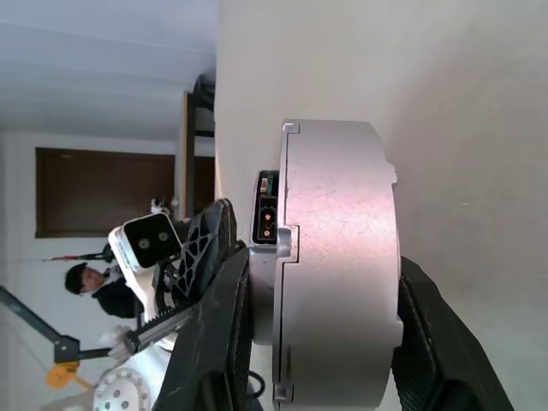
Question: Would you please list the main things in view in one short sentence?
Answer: In view are a rounded grey metal part, black gripper fingers, a pale surface, white robotic equipment, a brown panel and a person in the background.

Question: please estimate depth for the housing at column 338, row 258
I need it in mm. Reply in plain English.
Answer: The camera is separated from the housing at column 338, row 258 by 70 millimetres.

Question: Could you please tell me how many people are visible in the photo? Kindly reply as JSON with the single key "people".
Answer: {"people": 1}

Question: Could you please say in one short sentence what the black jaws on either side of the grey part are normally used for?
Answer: They are normally used for gripping and holding objects.

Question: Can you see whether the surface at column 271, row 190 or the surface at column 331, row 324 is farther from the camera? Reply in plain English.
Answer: Of the two, the surface at column 271, row 190 and the surface at column 331, row 324, the farther is the surface at column 271, row 190.

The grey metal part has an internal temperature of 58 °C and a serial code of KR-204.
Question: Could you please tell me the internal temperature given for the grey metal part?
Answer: 58 °C

